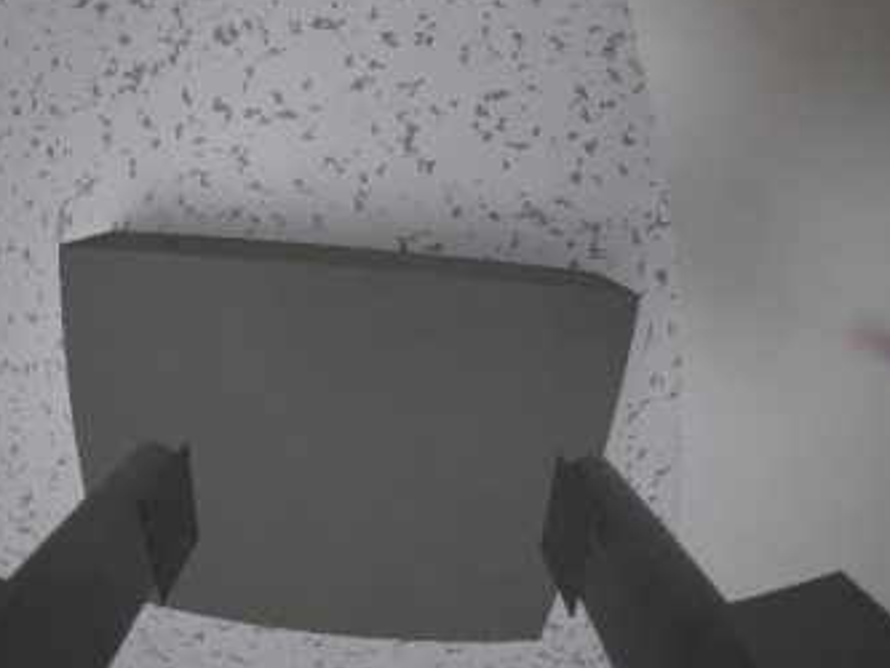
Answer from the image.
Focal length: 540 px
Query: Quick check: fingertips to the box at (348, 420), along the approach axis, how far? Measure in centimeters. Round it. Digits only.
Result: 7
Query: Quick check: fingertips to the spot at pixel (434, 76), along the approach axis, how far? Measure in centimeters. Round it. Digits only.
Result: 11
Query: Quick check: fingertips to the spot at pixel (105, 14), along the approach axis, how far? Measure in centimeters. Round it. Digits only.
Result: 11
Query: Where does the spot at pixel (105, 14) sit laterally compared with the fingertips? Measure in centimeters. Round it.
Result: 11 to the left
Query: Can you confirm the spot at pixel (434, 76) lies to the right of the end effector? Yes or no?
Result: Yes
